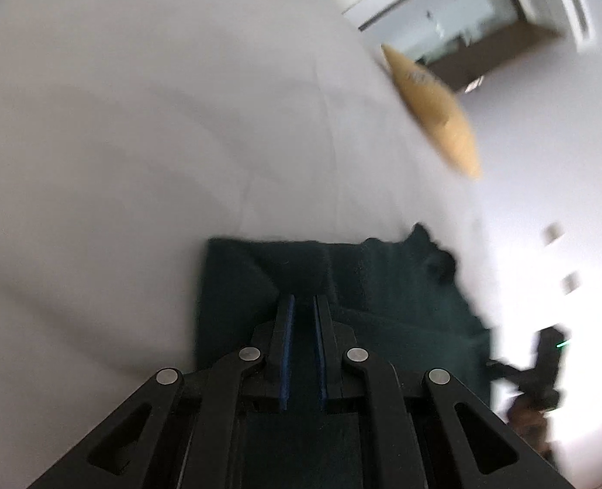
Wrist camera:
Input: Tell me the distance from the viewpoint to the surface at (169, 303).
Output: 11.7 centimetres.
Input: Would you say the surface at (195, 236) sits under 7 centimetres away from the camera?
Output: No.
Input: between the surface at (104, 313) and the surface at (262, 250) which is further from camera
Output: The surface at (262, 250).
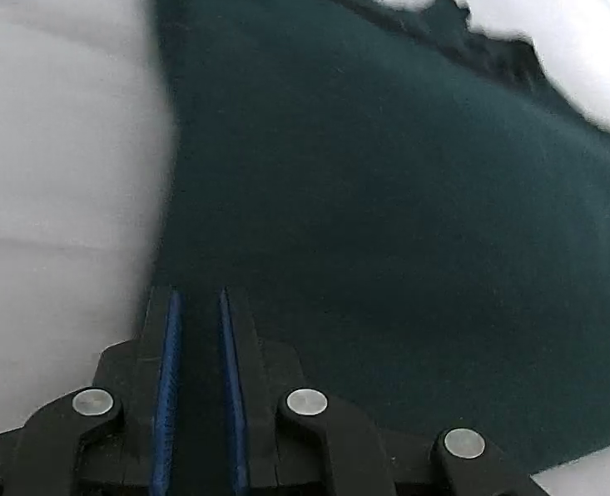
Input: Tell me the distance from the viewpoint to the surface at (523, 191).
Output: 22.7 centimetres.
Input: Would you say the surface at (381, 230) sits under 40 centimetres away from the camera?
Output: Yes.
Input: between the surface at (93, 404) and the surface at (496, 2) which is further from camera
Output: The surface at (496, 2).
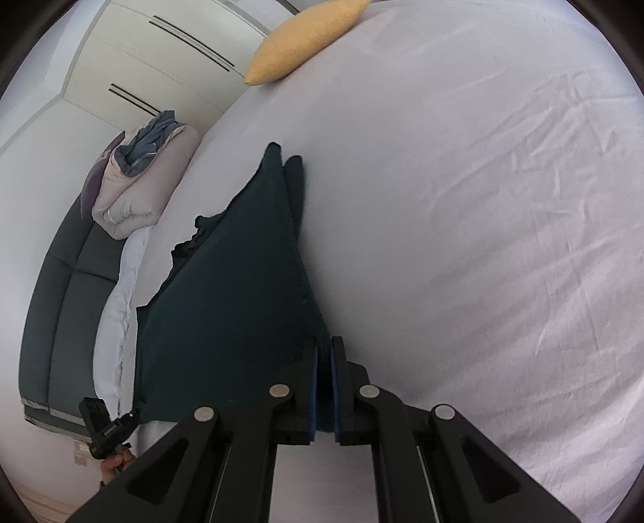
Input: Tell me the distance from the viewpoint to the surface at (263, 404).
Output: 7.0 centimetres.
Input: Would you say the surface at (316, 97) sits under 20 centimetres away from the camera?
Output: No.
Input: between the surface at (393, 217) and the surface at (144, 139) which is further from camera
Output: The surface at (144, 139).
